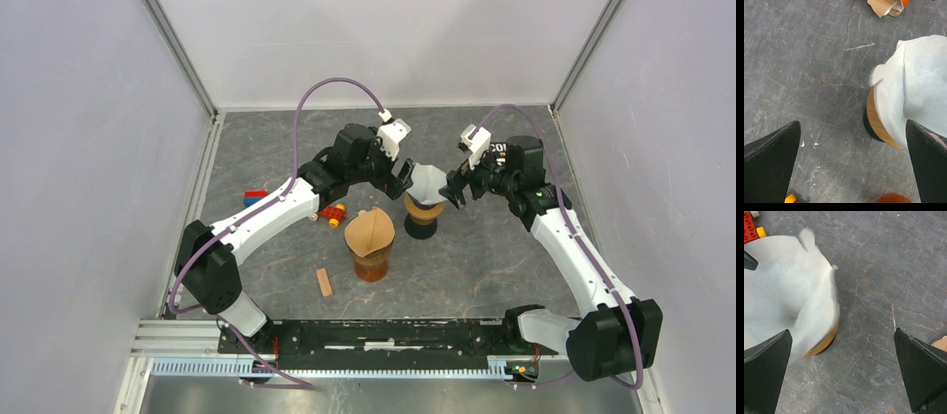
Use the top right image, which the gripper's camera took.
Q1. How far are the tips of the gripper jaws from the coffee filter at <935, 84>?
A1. around 8.6 cm

